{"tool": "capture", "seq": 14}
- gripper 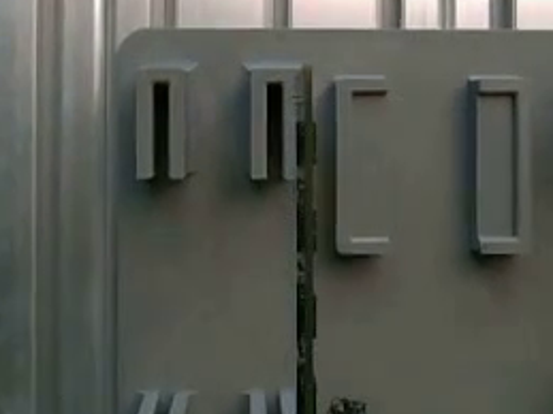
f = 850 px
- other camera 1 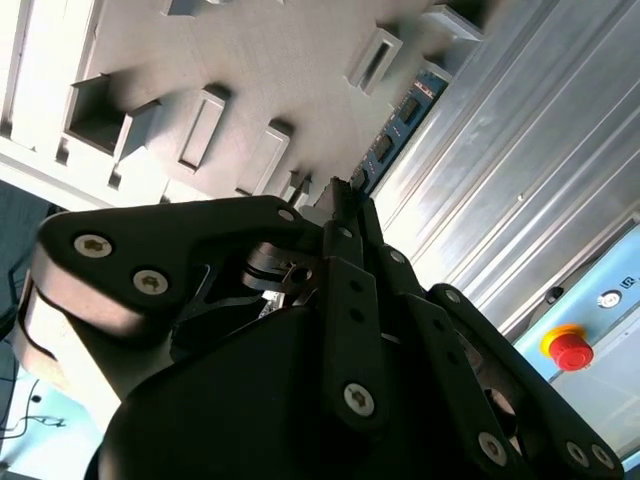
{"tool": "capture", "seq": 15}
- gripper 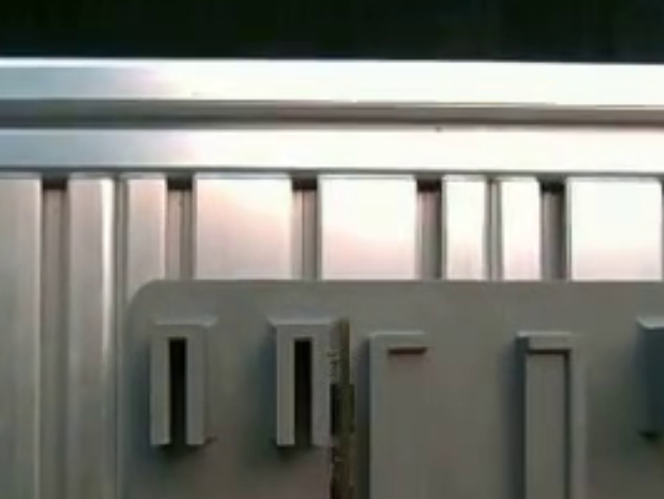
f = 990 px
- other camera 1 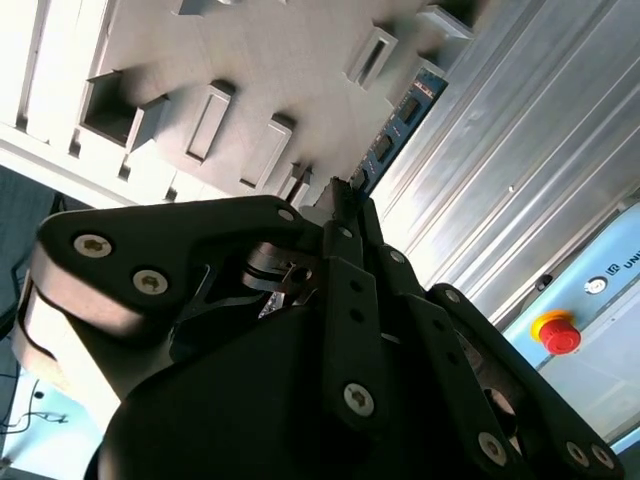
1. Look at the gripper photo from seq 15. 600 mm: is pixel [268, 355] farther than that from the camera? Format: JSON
{"answer": false}
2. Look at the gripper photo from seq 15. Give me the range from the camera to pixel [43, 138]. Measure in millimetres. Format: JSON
{"answer_mm": 311}
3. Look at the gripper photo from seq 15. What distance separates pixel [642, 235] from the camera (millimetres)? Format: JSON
{"answer_mm": 324}
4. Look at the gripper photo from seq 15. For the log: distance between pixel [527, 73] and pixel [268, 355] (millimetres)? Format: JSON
{"answer_mm": 122}
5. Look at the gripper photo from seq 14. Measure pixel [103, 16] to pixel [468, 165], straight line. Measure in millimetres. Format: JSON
{"answer_mm": 135}
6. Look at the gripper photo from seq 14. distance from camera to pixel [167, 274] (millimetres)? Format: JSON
{"answer_mm": 292}
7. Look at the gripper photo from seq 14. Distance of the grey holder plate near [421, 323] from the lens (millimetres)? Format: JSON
{"answer_mm": 298}
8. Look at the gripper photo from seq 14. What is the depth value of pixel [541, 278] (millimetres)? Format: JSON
{"answer_mm": 298}
